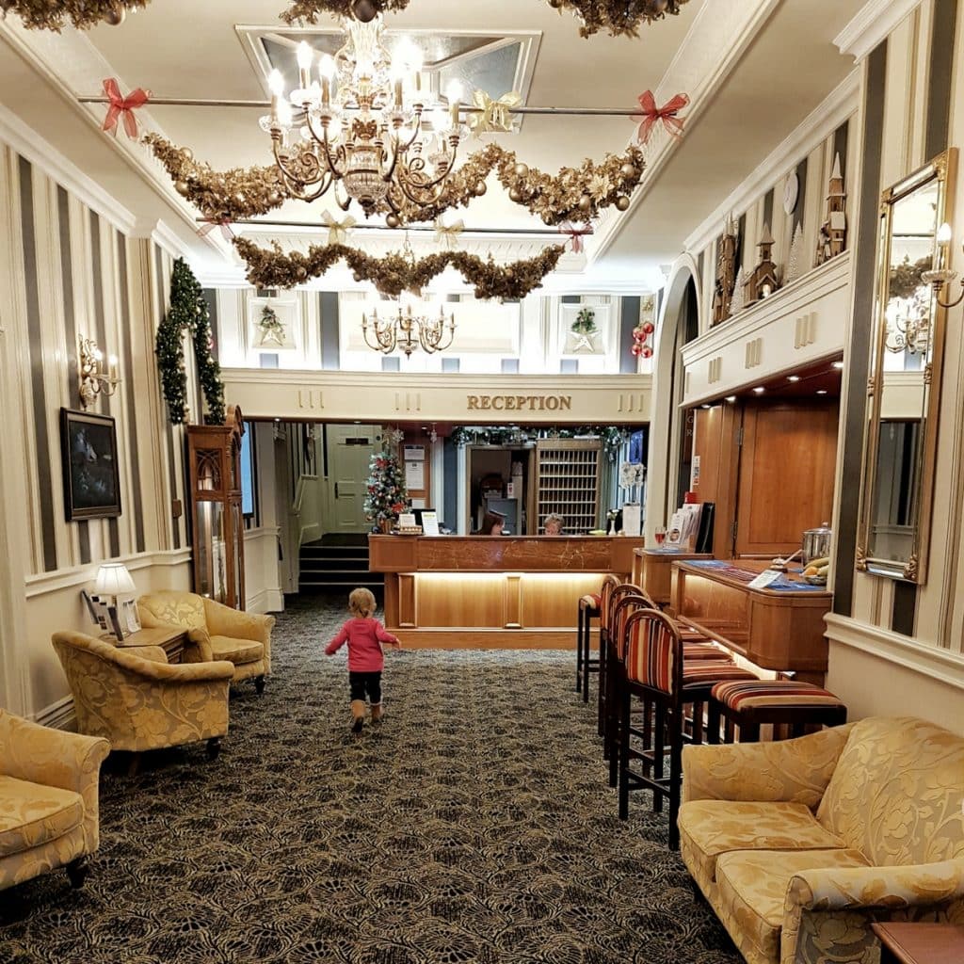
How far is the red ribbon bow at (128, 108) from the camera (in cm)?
335.2
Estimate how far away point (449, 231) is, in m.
3.93
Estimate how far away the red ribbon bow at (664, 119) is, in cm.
335.0
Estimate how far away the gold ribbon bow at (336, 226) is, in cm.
375.8
